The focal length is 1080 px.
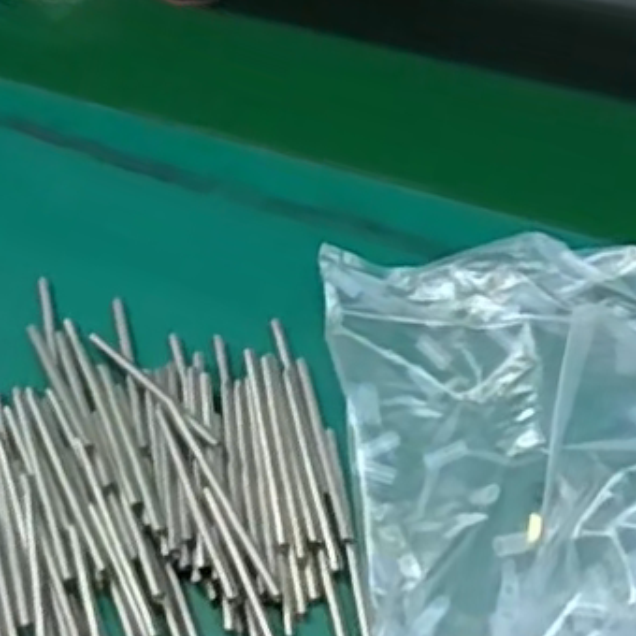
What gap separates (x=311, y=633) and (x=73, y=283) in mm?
242

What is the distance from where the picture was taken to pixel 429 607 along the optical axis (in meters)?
0.440

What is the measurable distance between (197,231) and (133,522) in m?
0.190

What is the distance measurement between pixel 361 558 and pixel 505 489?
0.069 metres

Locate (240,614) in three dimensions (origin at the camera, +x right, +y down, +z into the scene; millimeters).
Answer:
(-31, 119, 454)

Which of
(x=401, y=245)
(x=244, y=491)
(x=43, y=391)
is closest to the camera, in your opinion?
(x=244, y=491)

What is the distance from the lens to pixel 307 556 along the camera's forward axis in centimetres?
47.1

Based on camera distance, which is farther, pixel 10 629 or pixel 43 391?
pixel 43 391

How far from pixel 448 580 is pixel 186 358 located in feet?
0.580

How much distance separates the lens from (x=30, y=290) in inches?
23.31

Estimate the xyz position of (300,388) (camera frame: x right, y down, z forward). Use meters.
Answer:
(-0.008, 0.033, 0.527)

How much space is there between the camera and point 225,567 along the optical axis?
1.522 ft

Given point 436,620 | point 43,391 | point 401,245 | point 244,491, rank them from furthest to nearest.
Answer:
point 401,245, point 43,391, point 244,491, point 436,620

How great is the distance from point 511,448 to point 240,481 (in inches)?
4.77

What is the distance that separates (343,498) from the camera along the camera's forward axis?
48.6 cm

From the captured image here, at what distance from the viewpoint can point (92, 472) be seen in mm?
498

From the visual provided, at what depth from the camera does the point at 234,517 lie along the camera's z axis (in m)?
0.481

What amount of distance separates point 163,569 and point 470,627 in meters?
0.129

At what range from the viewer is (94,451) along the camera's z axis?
505 millimetres

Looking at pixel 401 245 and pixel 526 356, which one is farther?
pixel 401 245

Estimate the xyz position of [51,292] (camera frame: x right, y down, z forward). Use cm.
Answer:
(-14.4, -1.4, 59.2)

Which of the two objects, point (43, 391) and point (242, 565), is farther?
point (43, 391)

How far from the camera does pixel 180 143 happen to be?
0.670 metres
